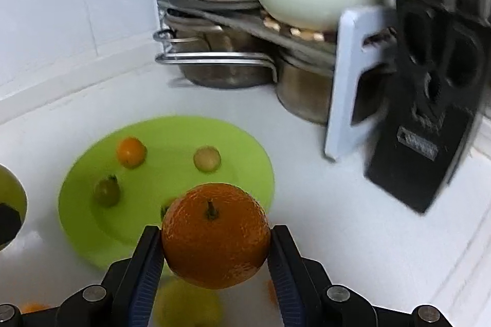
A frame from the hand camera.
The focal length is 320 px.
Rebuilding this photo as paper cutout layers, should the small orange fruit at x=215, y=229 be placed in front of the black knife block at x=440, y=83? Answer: yes
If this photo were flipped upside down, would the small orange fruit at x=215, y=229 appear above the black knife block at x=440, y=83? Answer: yes
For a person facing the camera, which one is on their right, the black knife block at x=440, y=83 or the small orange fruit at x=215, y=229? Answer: the small orange fruit
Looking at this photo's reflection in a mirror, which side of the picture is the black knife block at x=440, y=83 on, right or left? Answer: left
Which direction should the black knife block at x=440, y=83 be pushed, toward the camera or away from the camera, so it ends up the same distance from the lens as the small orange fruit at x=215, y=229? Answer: toward the camera
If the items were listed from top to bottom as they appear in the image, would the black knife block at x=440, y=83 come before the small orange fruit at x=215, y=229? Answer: yes
